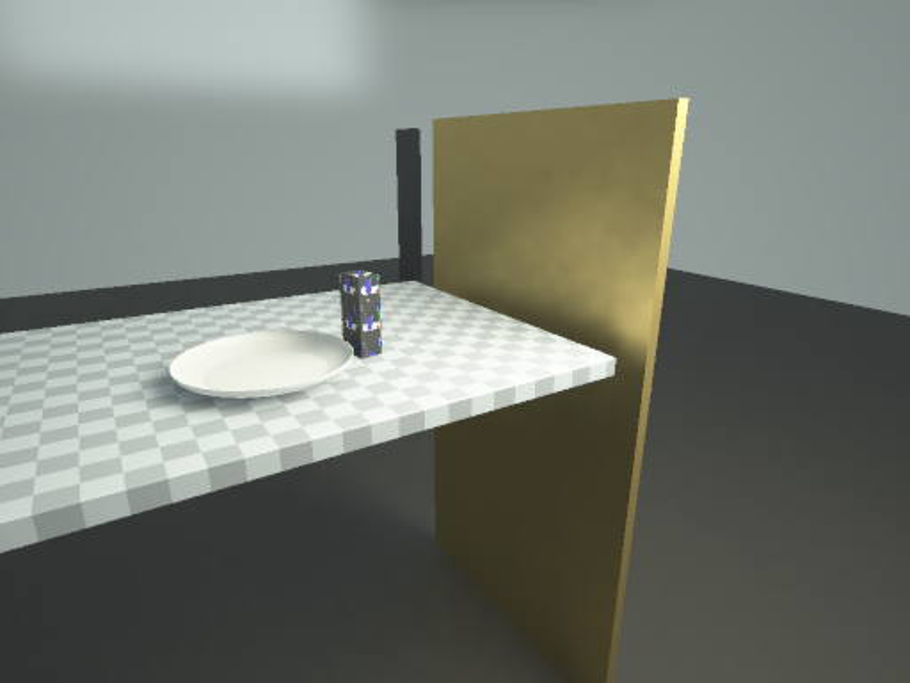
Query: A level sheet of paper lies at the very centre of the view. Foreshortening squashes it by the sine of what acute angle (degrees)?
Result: 19°.
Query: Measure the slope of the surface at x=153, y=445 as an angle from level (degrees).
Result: 0°.
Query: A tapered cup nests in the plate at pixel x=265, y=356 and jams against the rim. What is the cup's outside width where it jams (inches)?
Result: 9.0 in.
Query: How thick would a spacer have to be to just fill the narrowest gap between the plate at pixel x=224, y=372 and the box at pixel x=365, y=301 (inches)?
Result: 0.4 in.
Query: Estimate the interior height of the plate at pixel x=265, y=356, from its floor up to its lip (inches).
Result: 0.8 in.
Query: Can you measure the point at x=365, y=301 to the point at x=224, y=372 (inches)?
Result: 8.3 in.
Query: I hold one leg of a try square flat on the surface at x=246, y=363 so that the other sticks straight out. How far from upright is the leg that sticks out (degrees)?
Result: 1°.
